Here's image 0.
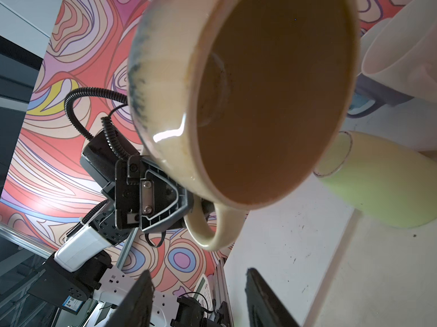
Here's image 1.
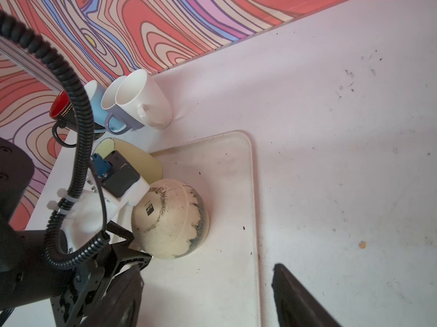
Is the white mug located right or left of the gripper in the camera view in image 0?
right
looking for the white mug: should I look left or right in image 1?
left
